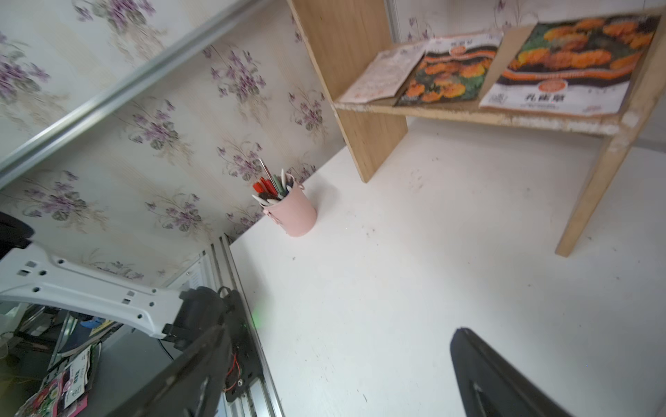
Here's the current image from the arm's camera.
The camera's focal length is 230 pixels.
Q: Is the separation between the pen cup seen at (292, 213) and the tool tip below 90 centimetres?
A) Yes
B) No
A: A
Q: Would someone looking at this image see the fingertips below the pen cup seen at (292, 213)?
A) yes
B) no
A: A
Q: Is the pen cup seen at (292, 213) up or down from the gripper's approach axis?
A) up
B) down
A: B
